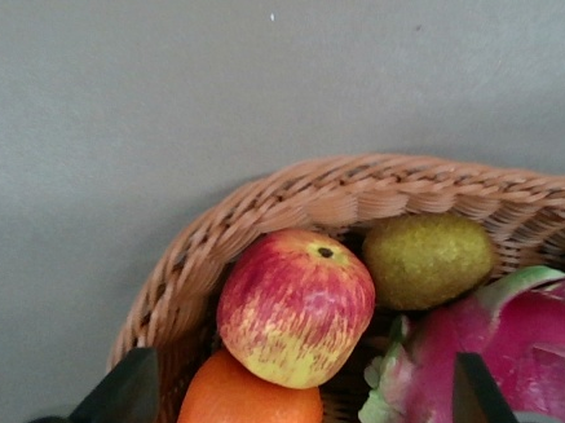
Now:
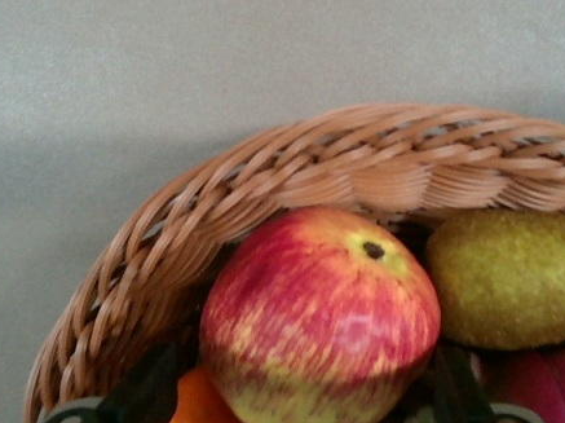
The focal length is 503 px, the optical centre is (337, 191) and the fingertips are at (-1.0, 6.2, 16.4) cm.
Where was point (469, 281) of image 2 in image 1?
[389, 264]
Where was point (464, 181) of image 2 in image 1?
[380, 200]
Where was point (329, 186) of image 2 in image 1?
[291, 215]
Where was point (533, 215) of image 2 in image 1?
[426, 216]
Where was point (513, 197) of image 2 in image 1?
[415, 206]
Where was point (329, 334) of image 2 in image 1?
[302, 305]
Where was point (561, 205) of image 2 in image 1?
[448, 207]
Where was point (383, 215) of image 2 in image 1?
[332, 230]
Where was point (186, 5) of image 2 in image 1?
[175, 101]
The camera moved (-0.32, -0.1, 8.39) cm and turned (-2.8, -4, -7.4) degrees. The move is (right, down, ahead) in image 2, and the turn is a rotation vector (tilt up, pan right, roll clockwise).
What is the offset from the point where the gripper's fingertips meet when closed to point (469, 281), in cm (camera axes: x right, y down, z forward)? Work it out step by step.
Same point in image 1: (389, 264)
Lens distortion: small
With the camera's turn undone = (389, 264) rotated by (2.8, 4, 7.4) degrees = (416, 248)
Shift in x = 416 − 469 = -53 px
Pixels from centre = 416 − 337 = 79 px
Depth = (focal length × move right − pixels from centre × move ahead) ÷ shift = (503 × (-0.32) − 79 × 8.39) ÷ (-53) = (-160.96 − 662.81) ÷ (-53) = -823.77 ÷ (-53) = 15.5 cm
Right of the camera = (x − centre x) × depth ÷ focal length = (469 − 337) × 15.5 ÷ 503 = 4.1 cm
Down from the camera = (y − centre y) × depth ÷ focal length = (281 − 191) × 15.5 ÷ 503 = 2.8 cm
Offset = (right, down, depth) − fingertips = (4.1, 2.8, 15.5) − (-1.0, 6.2, 16.4) = (5.1, -3.4, -0.9) cm
Between the fingers? no
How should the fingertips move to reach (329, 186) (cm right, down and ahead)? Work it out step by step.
Same point in image 1: (291, 215)
Lens distortion: small
With the camera's turn undone = (291, 215) rotated by (2.8, 4, 7.4) degrees = (325, 187)
Shift in x = 325 − 329 = -4 px, too small to triangulate
Depth by eye ≈ 16.2 cm
Right of the camera = (x − centre x) × depth ÷ focal length = (329 − 337) × 16.2 ÷ 503 = -0.3 cm
Down from the camera = (y − centre y) × depth ÷ focal length = (186 − 191) × 16.2 ÷ 503 = -0.2 cm
Offset = (right, down, depth) − fingertips = (-0.3, -0.2, 16.2) − (-1.0, 6.2, 16.4) = (0.7, -6.4, -0.2) cm
Between the fingers? no
